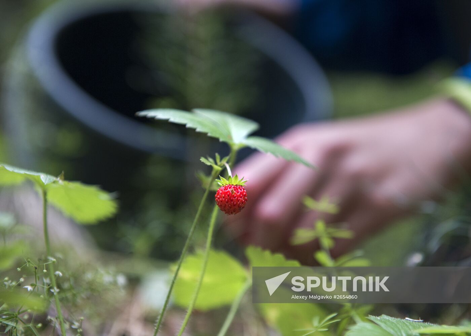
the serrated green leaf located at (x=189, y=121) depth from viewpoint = 0.246 m
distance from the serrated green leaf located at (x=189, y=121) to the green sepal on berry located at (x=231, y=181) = 0.036 m
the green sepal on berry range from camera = 0.223 m
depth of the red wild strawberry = 0.223 m
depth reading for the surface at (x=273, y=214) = 0.369 m
